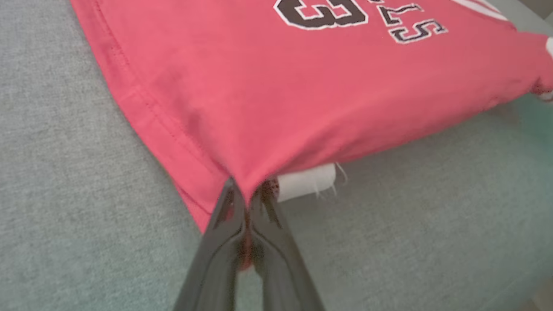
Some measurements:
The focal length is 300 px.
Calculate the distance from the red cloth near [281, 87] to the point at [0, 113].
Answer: around 14.3 cm
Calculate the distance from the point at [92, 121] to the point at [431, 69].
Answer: around 21.6 cm
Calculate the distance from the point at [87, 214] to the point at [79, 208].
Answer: around 0.5 cm
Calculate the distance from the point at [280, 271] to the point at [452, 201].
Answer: around 16.9 cm
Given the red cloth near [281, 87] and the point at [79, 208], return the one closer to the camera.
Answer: the point at [79, 208]
